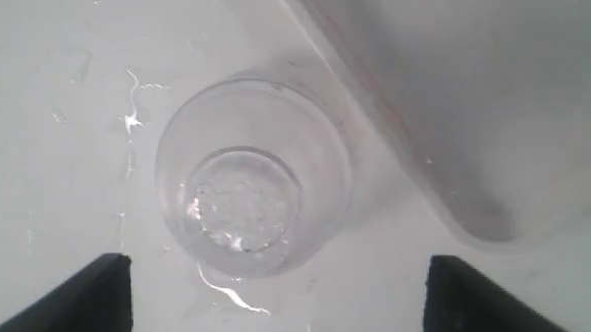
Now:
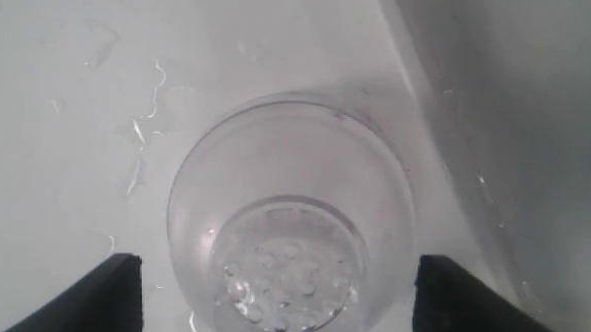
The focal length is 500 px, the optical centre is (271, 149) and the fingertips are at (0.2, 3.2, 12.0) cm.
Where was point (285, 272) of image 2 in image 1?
[240, 204]
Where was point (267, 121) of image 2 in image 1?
[219, 98]
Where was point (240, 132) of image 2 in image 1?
[200, 110]
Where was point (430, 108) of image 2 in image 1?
[344, 70]
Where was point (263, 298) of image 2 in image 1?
[228, 228]
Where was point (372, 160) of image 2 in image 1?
[307, 118]
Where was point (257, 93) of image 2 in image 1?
[209, 78]
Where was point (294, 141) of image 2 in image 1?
[242, 110]
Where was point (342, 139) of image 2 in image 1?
[280, 104]
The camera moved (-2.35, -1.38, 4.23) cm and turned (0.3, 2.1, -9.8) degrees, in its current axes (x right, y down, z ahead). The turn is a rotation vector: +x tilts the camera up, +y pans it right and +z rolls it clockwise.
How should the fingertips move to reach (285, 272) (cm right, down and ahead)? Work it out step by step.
Match in image 1: (240, 204)
Lens distortion: small
With the camera's turn undone = (240, 204) rotated by (-0.3, -2.1, 9.8) degrees = (212, 199)
Parallax in x = 212 - 285 = -73 px
Pixels from centre = 212 - 271 = -59 px
Depth = (focal length * move right - pixels from centre * move ahead) / parallax = (500 * (-2.35) - (-59) * 4.23) / (-73) = (-1175 - (-249.57)) / (-73) = -925.43 / (-73) = 12.7 cm
Right of the camera = (x - centre x) * depth / focal length = (285 - 271) * 12.7 / 500 = 0.4 cm
Down from the camera = (y - centre y) * depth / focal length = (272 - 149) * 12.7 / 500 = 3.1 cm
From the fingertips = (right, down, depth) - fingertips = (0.4, 3.1, 12.7) - (0.2, 3.2, 12.0) = (0.2, -0.1, 0.7) cm
Between the fingers? maybe
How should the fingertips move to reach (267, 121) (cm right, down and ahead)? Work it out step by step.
Match in image 1: (219, 98)
Lens distortion: small
With the camera's turn undone = (219, 98) rotated by (-0.3, -2.1, 9.8) degrees = (210, 91)
Parallax in x = 210 - 267 = -57 px
Pixels from centre = 210 - 271 = -61 px
Depth = (focal length * move right - pixels from centre * move ahead) / parallax = (500 * (-2.35) - (-61) * 4.23) / (-57) = (-1175 - (-258.03)) / (-57) = -916.97 / (-57) = 16.1 cm
Right of the camera = (x - centre x) * depth / focal length = (267 - 271) * 16.1 / 500 = -0.1 cm
Down from the camera = (y - centre y) * depth / focal length = (121 - 149) * 16.1 / 500 = -0.9 cm
From the fingertips = (right, down, depth) - fingertips = (-0.1, -0.9, 16.1) - (0.2, 3.2, 12.0) = (-0.3, -4.1, 4.1) cm
Between the fingers? no
